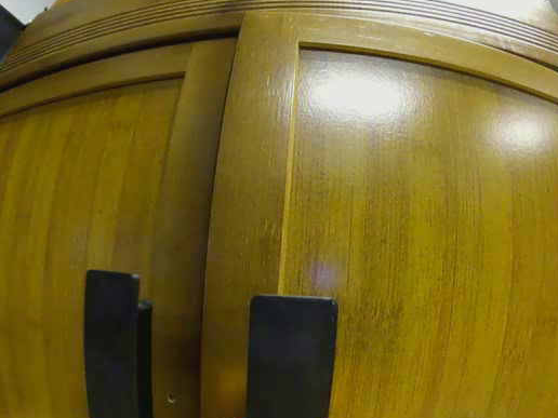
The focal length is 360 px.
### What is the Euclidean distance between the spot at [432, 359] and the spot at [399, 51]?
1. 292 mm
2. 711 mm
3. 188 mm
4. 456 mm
3. 188 mm

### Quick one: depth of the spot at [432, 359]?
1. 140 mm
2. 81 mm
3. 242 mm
1. 140 mm

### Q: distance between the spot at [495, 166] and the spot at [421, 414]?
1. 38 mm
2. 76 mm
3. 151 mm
3. 151 mm

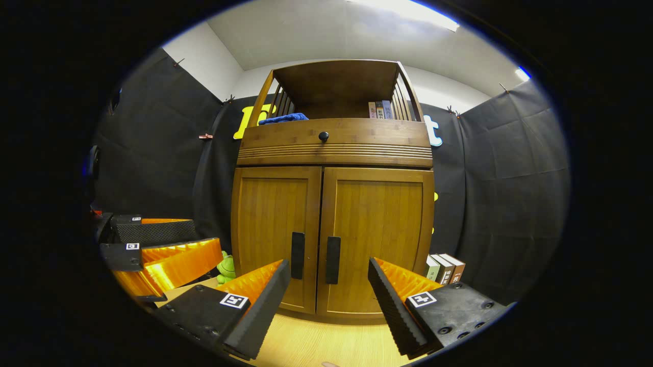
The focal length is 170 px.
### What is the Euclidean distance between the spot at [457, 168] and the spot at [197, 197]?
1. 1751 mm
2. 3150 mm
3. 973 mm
1. 1751 mm

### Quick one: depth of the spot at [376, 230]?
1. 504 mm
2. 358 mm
2. 358 mm

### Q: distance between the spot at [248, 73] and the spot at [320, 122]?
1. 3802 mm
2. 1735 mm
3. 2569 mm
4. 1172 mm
3. 2569 mm

